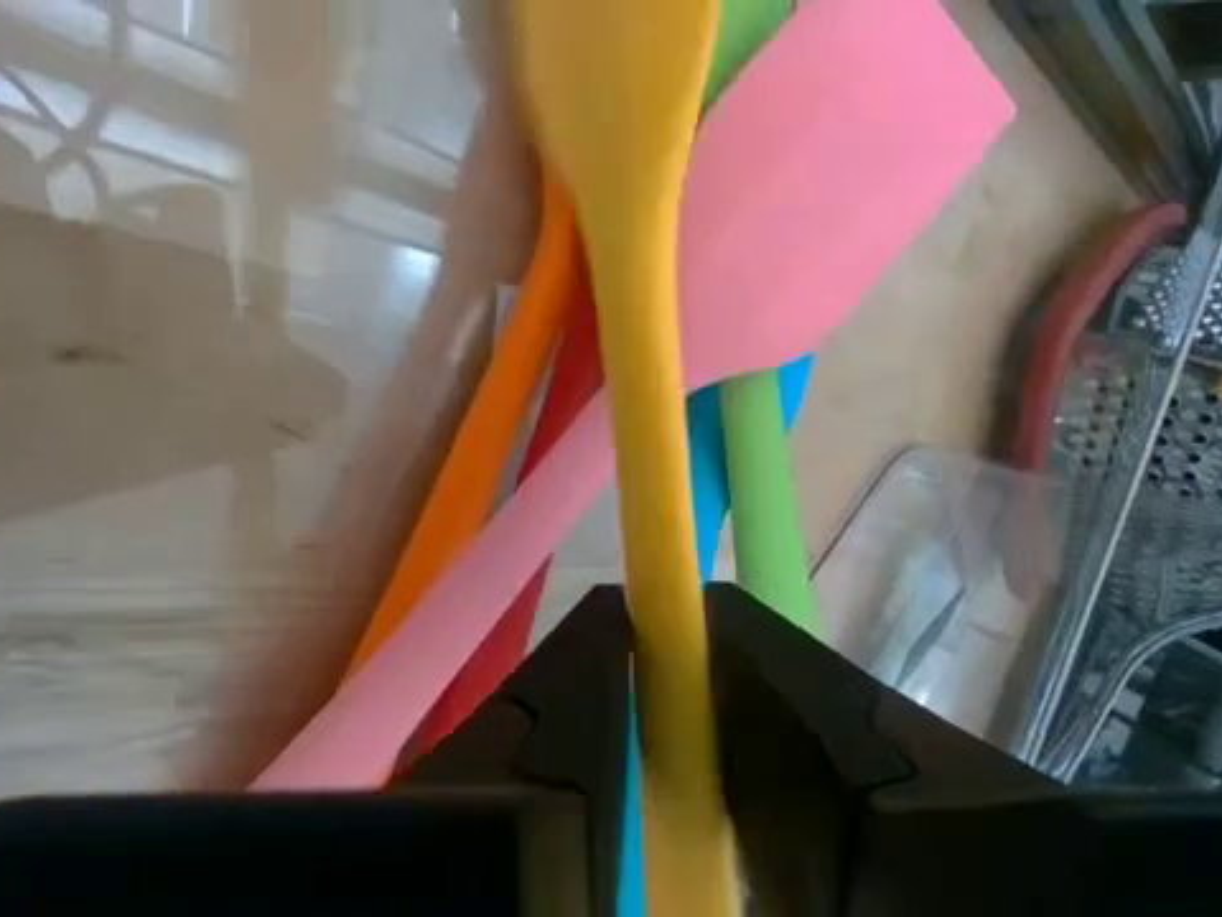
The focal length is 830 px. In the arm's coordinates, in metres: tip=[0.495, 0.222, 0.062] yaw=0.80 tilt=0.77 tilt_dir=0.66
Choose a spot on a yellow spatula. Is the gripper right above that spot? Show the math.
Yellow spatula: at (637, 383)
Going straight down, the gripper lands at: (525, 536)
Offset right in the picture ~ -0.004 m
Offset up in the picture ~ 0.032 m
Picture right, in the arm's axes = (cos(yaw), sin(yaw)) = (cos(0.80), sin(0.80)) = (0.697, 0.717)
Picture up, in the arm's axes = (-sin(yaw), cos(yaw)) = (-0.717, 0.697)
Move = offset right * picture right + offset up * picture up = -0.004 * (0.697, 0.717) + 0.032 * (-0.717, 0.697) = (-0.026, 0.019) m
Target = tip + move = (0.495, 0.222) + (-0.026, 0.019) = (0.469, 0.241) m
Distance to move = sqrt((-0.026)**2 + 0.019**2) = 0.032 m
Lined up (within 0.02 m)? 0.032 >= 0.02, so no
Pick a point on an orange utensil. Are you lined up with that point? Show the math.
Orange utensil: at (487, 485)
Going straight down, the gripper lands at: (525, 536)
Offset right in the picture ~ -0.001 m
Offset up in the picture ~ 0.005 m
Picture right, in the arm's axes = (cos(yaw), sin(yaw)) = (cos(0.80), sin(0.80)) = (0.697, 0.717)
Picture up, in the arm's axes = (-sin(yaw), cos(yaw)) = (-0.717, 0.697)
Move = offset right * picture right + offset up * picture up = -0.001 * (0.697, 0.717) + 0.005 * (-0.717, 0.697) = (-0.004, 0.003) m
Target = tip + move = (0.495, 0.222) + (-0.004, 0.003) = (0.491, 0.225) m
Distance to move = sqrt((-0.004)**2 + 0.003**2) = 0.005 m
Lined up (within 0.02 m)? 0.005 < 0.02, so yes
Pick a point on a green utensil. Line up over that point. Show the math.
Green utensil: at (762, 520)
Going straight down, the gripper lands at: (525, 536)
Offset right in the picture ~ 0.027 m
Offset up in the picture ~ 0.001 m
Picture right, in the arm's axes = (cos(yaw), sin(yaw)) = (cos(0.80), sin(0.80)) = (0.697, 0.717)
Picture up, in the arm's axes = (-sin(yaw), cos(yaw)) = (-0.717, 0.697)
Move = offset right * picture right + offset up * picture up = 0.027 * (0.697, 0.717) + 0.001 * (-0.717, 0.697) = (0.018, 0.020) m
Target = tip + move = (0.495, 0.222) + (0.018, 0.020) = (0.513, 0.242) m
Distance to move = sqrt(0.018**2 + 0.020**2) = 0.027 m
Lined up already (within 0.02 m)? 0.027 >= 0.02, so no
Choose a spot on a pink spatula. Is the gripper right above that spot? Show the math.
Pink spatula: at (782, 230)
Going straight down, the gripper lands at: (525, 536)
Offset right in the picture ~ 0.034 m
Offset up in the picture ~ 0.044 m
Picture right, in the arm's axes = (cos(yaw), sin(yaw)) = (cos(0.80), sin(0.80)) = (0.697, 0.717)
Picture up, in the arm's axes = (-sin(yaw), cos(yaw)) = (-0.717, 0.697)
Move = offset right * picture right + offset up * picture up = 0.034 * (0.697, 0.717) + 0.044 * (-0.717, 0.697) = (-0.008, 0.055) m
Target = tip + move = (0.495, 0.222) + (-0.008, 0.055) = (0.487, 0.277) m
Distance to move = sqrt((-0.008)**2 + 0.055**2) = 0.056 m
Lined up (within 0.02 m)? 0.056 >= 0.02, so no
